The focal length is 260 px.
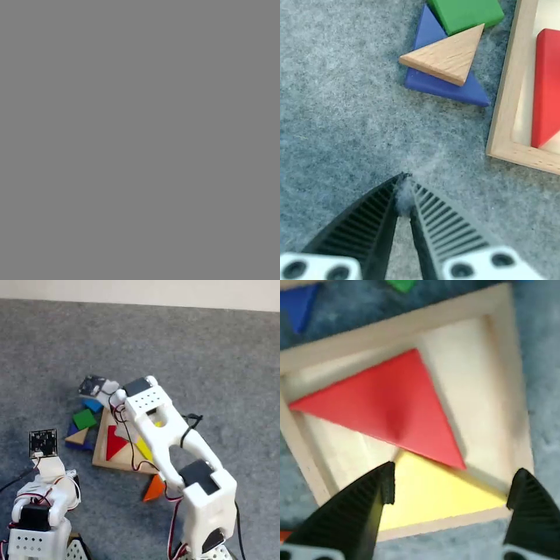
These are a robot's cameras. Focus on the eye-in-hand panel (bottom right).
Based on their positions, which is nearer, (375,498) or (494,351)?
(375,498)

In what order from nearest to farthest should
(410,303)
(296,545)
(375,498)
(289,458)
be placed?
1. (296,545)
2. (375,498)
3. (410,303)
4. (289,458)

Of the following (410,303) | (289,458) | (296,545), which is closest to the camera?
(296,545)

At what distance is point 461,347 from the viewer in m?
0.127

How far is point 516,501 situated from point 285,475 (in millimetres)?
126

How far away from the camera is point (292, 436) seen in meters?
0.132

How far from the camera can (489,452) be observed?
14.7 centimetres

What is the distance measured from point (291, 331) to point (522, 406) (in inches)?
4.58

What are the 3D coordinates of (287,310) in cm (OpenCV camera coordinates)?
(-5.7, -4.7, 11.1)

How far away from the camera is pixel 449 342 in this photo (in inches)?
4.95

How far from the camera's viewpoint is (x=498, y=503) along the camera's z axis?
150 mm

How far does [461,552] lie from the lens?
176 mm

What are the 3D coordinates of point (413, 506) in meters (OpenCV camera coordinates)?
(-0.004, 0.049, 0.149)

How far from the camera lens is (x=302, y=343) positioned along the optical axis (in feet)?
0.409

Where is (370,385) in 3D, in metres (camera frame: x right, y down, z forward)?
(-0.023, -0.016, 0.124)

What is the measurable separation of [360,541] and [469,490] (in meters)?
0.080

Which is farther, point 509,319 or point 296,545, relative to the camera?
point 509,319

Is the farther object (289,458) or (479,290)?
(289,458)

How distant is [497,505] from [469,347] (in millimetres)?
89

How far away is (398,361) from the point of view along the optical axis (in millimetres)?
121

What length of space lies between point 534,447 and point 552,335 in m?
0.059

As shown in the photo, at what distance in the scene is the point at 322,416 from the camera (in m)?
0.128

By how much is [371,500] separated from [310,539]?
0.084ft
